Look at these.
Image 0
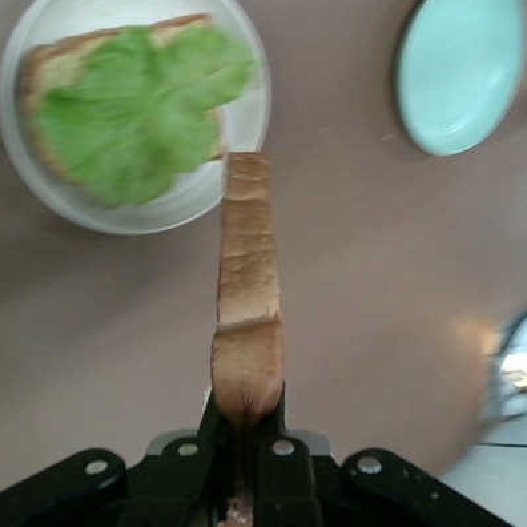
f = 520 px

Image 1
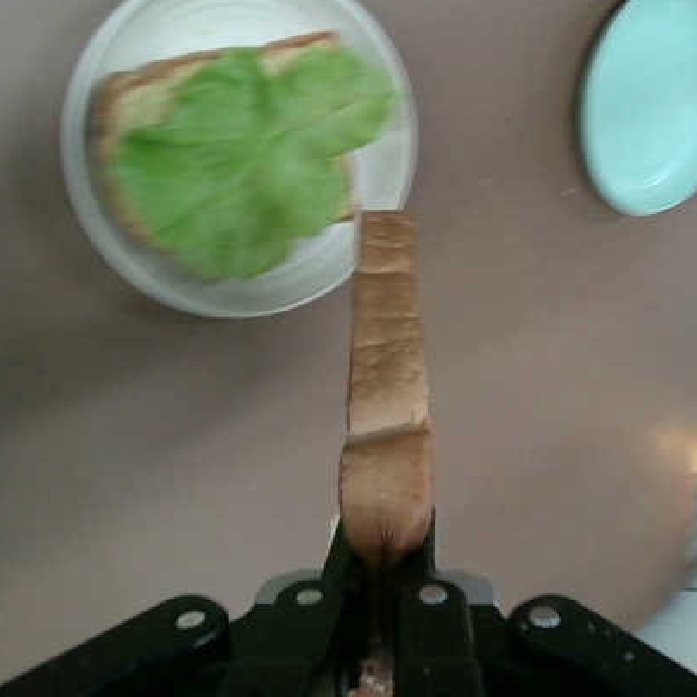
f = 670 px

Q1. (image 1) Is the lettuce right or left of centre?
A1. left

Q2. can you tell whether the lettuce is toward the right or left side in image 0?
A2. left

